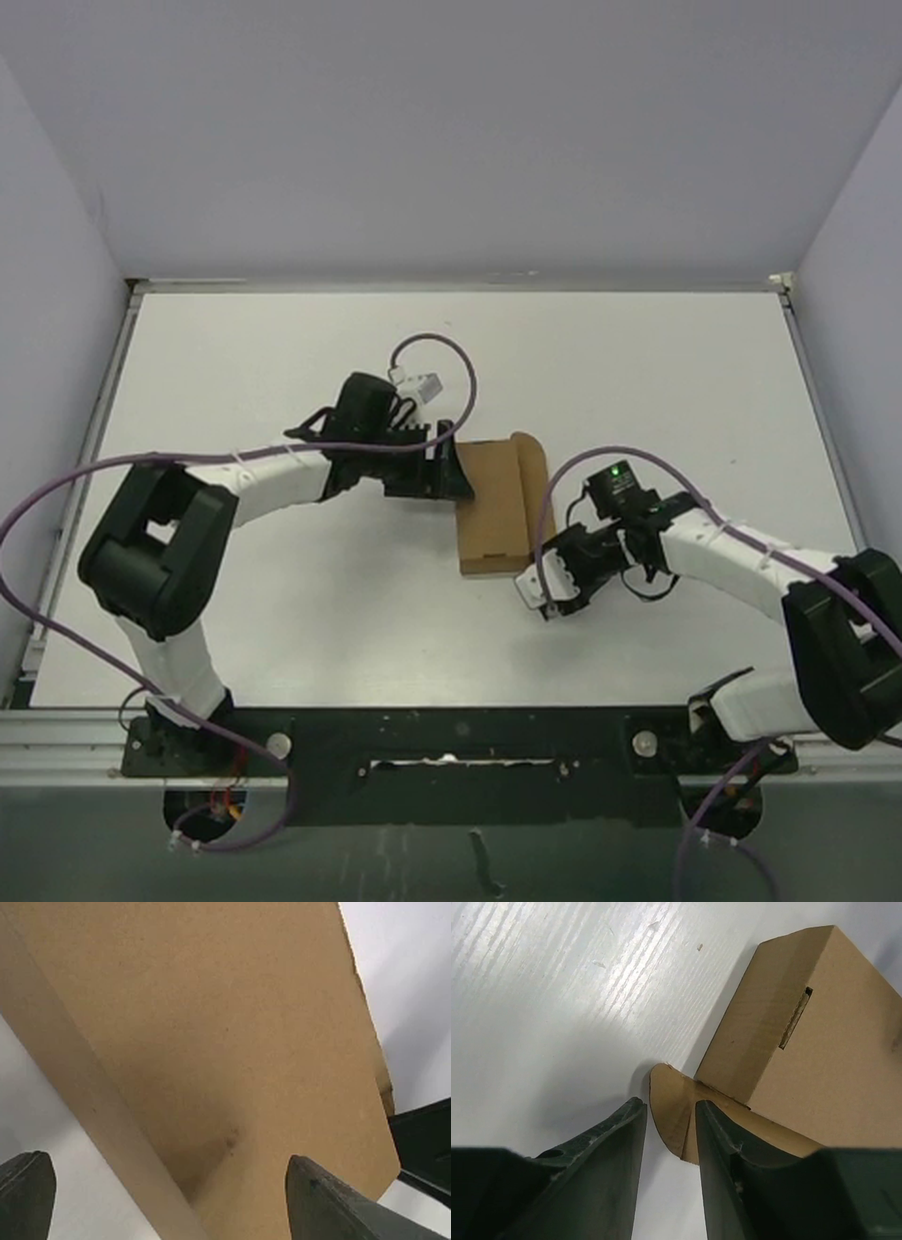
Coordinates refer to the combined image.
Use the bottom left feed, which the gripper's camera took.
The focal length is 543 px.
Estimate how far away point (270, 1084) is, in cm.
16.6
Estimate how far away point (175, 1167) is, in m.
0.150
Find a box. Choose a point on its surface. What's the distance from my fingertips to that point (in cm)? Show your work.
Where the fingertips would meet: pixel (164, 1160), depth ≈ 15.0 cm
Box: pixel (192, 990), depth ≈ 14.1 cm
Forward = object depth - fingertip depth = 14.1 - 15.0 = -0.9 cm
Right of the fingertips ≈ 0.8 cm
Down from the fingertips ≈ -4.5 cm
Total distance = √(forward² + right² + down²) = √((-0.9)² + 0.8² + (-4.5)²) = 4.7 cm
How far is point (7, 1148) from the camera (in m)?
0.174
